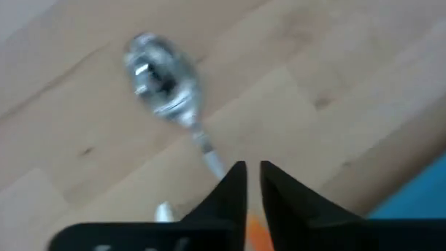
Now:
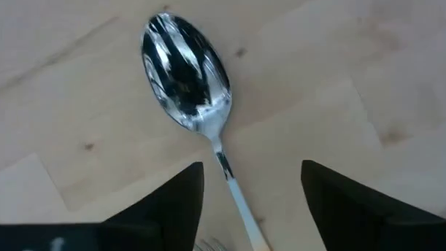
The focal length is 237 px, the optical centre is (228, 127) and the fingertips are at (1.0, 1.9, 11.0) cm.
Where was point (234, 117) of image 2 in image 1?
[205, 106]
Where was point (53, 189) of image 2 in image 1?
[54, 195]
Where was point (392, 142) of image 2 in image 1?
[323, 105]
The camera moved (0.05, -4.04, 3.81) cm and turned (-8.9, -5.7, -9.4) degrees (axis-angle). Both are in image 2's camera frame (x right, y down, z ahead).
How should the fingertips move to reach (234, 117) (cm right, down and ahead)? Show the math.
In image 1: (205, 106)
Lens distortion: small
Without the rotation = (205, 106) rotated by (8.9, 5.7, 9.4) degrees = (235, 67)
Parallax in y = 67 - 117 = -50 px
Pixels from centre = 67 - 127 = -60 px
Depth = (focal length · move down - pixels from centre · move ahead) / parallax = (237 · (-4.04) - (-60) · 3.81) / (-50) = (-957.48 - (-228.6)) / (-50) = -728.88 / (-50) = 14.6 cm
Right of the camera = (x - centre x) · depth / focal length = (234 - 228) · 14.6 / 237 = 0.4 cm
Down from the camera = (y - centre y) · depth / focal length = (117 - 127) · 14.6 / 237 = -0.6 cm
Offset = (right, down, depth) - fingertips = (0.4, -0.6, 14.6) - (1.0, 1.9, 11.0) = (-0.6, -2.5, 3.6) cm
Would closing now pinch that exact spot? no
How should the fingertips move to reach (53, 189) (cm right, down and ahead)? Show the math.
In image 1: (54, 195)
Lens distortion: small
Without the rotation = (54, 195) rotated by (8.9, 5.7, 9.4) degrees = (86, 129)
Parallax in y = 129 - 189 = -60 px
Pixels from centre = 129 - 127 = 2 px
Depth = (focal length · move down - pixels from centre · move ahead) / parallax = (237 · (-4.04) - 2 · 3.81) / (-60) = (-957.48 - 7.62) / (-60) = -965.1 / (-60) = 16.1 cm
Right of the camera ≈ -12.1 cm
Down from the camera ≈ 4.3 cm
Offset = (right, down, depth) - fingertips = (-12.1, 4.3, 16.1) - (1.0, 1.9, 11.0) = (-13.1, 2.4, 5.1) cm
Would closing now pinch that exact spot? no
